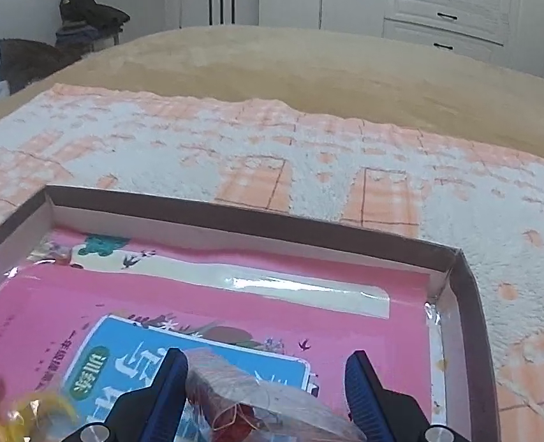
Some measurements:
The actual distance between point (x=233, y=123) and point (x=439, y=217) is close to 26.0 centimeters.
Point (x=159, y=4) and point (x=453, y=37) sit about 230.7 centimeters from each other.
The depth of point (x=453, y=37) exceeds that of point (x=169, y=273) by 184.2 centimeters.
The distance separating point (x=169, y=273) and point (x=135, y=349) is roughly 6.4 centimeters.
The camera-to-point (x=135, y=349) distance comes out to 19.0 centimeters.
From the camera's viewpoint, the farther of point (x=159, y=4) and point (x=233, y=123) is point (x=159, y=4).
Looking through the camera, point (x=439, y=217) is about 29.8 centimeters away.
